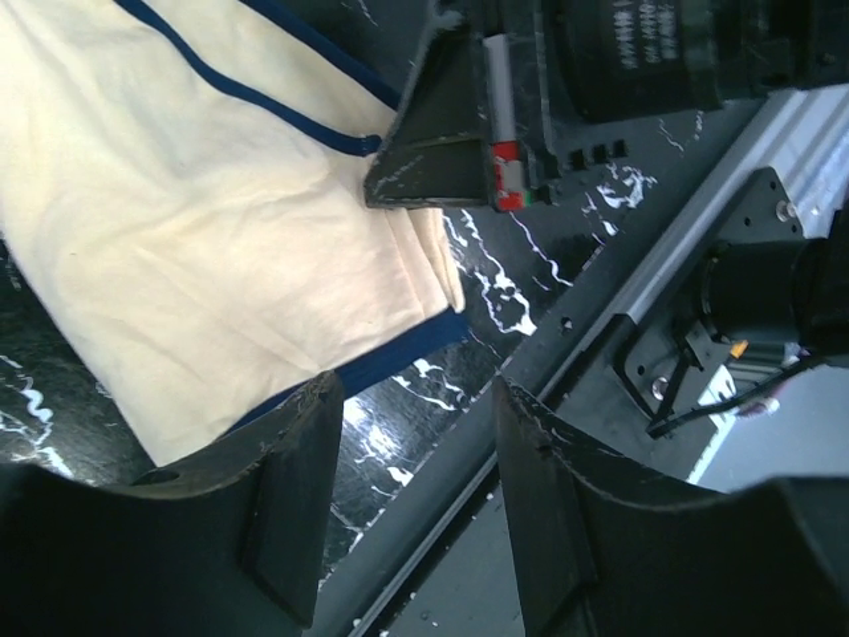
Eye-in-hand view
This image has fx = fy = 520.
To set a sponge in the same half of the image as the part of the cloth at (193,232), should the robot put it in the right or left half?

Left

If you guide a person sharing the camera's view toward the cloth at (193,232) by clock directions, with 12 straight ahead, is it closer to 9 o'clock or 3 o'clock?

9 o'clock

